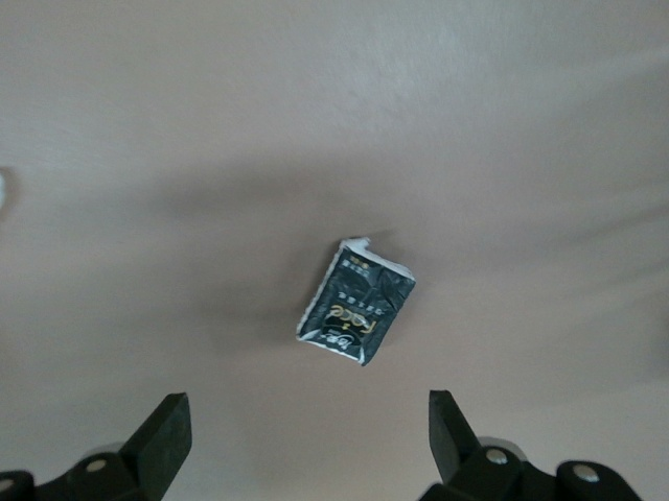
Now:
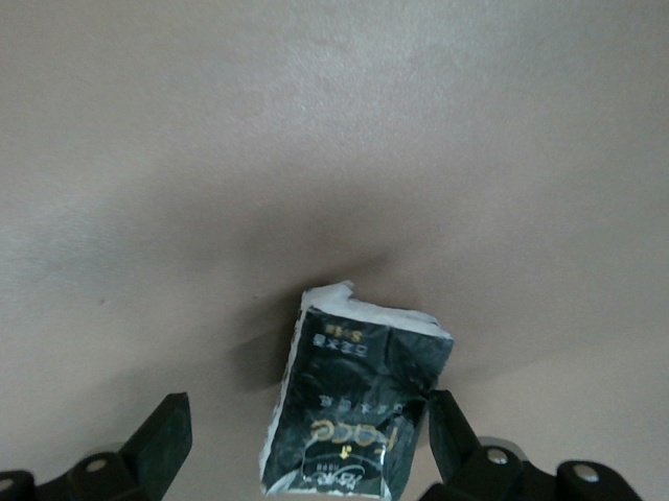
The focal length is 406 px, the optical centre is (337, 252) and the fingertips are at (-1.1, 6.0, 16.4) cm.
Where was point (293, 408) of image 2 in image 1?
[324, 296]
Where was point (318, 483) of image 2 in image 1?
[327, 340]
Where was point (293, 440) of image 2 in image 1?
[320, 313]
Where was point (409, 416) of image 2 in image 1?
[383, 318]
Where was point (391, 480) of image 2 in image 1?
[366, 349]
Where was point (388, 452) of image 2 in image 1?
[368, 333]
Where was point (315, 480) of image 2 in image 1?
[326, 338]
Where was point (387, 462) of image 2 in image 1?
[366, 339]
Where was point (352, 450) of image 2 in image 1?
[350, 326]
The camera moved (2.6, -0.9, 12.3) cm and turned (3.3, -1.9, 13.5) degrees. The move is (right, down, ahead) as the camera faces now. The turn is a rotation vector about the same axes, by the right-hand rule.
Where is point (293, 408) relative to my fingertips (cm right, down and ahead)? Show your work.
Match in image 1: (324, 296)
Lens distortion: small
With the camera's turn undone = (324, 296) rotated by (-3.3, 1.9, -13.5) degrees = (351, 320)
Disparity in y = 320 - 408 = -88 px
Pixels from centre = 320 - 252 = 68 px
Depth = (focal length * move down - pixels from centre * move ahead) / disparity = (406 * (-0.9) - 68 * 12.3) / (-88) = (-365.4 - 836.4) / (-88) = -1201.8 / (-88) = 13.7 cm
Right of the camera = (x - centre x) * depth / focal length = (293 - 337) * 13.7 / 406 = -1.5 cm
Down from the camera = (y - centre y) * depth / focal length = (408 - 252) * 13.7 / 406 = 5.3 cm
Offset = (right, down, depth) - fingertips = (-1.5, 5.3, 13.7) - (-1.1, 6.0, 16.4) = (-0.4, -0.7, -2.7) cm
If I closed now, would that point be between the fingertips? maybe
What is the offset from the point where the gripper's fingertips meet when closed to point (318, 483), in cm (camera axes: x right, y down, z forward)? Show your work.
Match in image 1: (327, 340)
Lens distortion: small
With the camera's turn undone = (327, 340) rotated by (-3.3, 1.9, -13.5) degrees = (364, 363)
Disparity in y = 363 - 483 = -120 px
Pixels from centre = 363 - 252 = 111 px
Depth = (focal length * move down - pixels from centre * move ahead) / disparity = (406 * (-0.9) - 111 * 12.3) / (-120) = (-365.4 - 1365.3) / (-120) = -1730.7 / (-120) = 14.4 cm
Right of the camera: about -0.7 cm
Down from the camera: about 8.3 cm
Offset = (right, down, depth) - fingertips = (-0.7, 8.3, 14.4) - (-1.1, 6.0, 16.4) = (0.4, 2.3, -2.0) cm
If I closed now, would that point be between the fingertips? no
